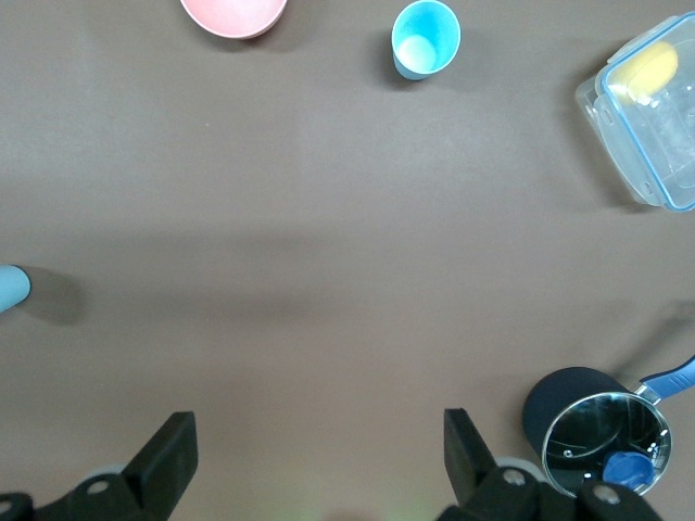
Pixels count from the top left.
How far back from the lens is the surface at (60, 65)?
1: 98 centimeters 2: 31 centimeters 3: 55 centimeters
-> 3
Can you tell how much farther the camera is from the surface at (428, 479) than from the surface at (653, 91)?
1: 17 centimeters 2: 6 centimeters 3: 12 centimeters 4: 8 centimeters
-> 1
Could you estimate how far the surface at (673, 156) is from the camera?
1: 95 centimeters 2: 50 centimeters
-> 2
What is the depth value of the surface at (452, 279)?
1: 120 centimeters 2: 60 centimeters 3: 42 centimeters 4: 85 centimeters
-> 2
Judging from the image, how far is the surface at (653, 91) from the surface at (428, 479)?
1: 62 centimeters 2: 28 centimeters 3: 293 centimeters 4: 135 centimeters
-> 1
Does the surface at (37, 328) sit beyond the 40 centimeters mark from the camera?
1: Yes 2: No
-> 1
